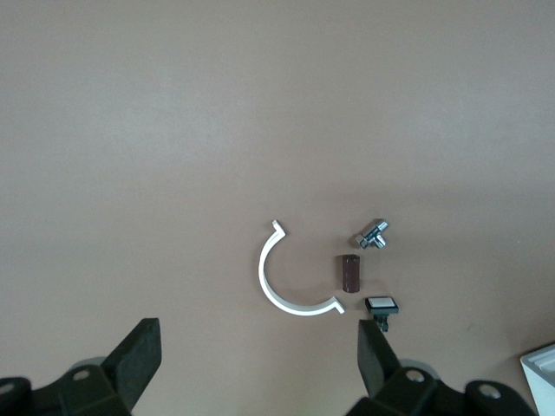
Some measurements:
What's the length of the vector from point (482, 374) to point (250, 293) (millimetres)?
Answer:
469
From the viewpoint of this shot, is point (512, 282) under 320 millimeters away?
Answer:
No
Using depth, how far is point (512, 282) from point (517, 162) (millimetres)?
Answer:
217
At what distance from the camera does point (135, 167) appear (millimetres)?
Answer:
559
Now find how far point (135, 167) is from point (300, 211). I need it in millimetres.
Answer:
285
